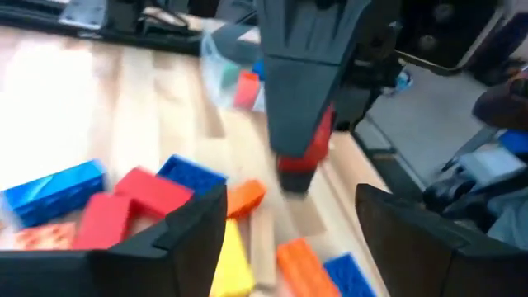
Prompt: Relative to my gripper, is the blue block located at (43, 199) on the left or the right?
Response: Going by the photo, left.

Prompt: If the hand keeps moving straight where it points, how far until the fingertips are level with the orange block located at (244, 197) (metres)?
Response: Around 0.135 m forward.

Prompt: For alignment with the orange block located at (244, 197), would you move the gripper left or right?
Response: Left, that's it.

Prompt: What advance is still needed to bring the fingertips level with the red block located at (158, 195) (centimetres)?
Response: The red block located at (158, 195): 11.0 cm.

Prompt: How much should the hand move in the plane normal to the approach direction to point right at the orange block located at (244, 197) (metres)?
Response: Go 0.032 m to the left and 0.078 m down.

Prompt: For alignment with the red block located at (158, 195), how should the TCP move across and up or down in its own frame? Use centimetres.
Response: Aligning the claw with the red block located at (158, 195) in the end effector's frame takes 10.5 cm to the left and 6.1 cm down.

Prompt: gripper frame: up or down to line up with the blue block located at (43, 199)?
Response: In the gripper's own frame, pointing straight at the blue block located at (43, 199) requires the gripper to move down.

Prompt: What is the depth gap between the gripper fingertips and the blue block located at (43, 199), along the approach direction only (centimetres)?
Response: Approximately 7.7 cm.

